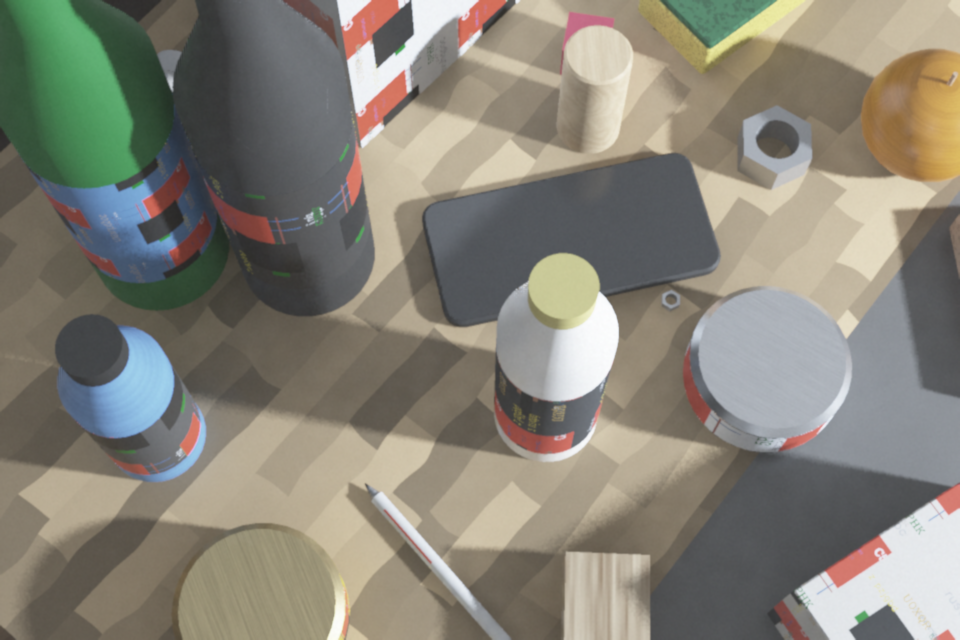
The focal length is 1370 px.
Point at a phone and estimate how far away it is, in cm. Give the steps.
Location: (577, 215)
Edge pixels: (433, 268), (706, 209)
Size in the image = √((706 − 433)² + (268 − 209)²) = 279 px
True size ≈ 15.9 cm
Depth = focal length × true size / size in the image = 1370 × 15.9 / 279 = 78.1 cm
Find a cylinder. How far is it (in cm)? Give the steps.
Location: (593, 88)
Edge pixels: (561, 83), (625, 95)
Size in the image = √((625 − 561)² + (95 − 83)²) = 65 px
True size ≈ 3.5 cm
Depth = focal length × true size / size in the image = 1370 × 3.5 / 65 = 73.8 cm
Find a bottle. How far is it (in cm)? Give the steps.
Location: (553, 359)
Edge pixels: (496, 355), (612, 360)
Size in the image = √((612 − 496)² + (360 − 355)²) = 116 px
True size ≈ 5.3 cm
Depth = focal length × true size / size in the image = 1370 × 5.3 / 116 = 62.6 cm
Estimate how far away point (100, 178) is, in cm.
61.8
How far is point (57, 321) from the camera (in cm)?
76.2
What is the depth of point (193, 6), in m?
0.838
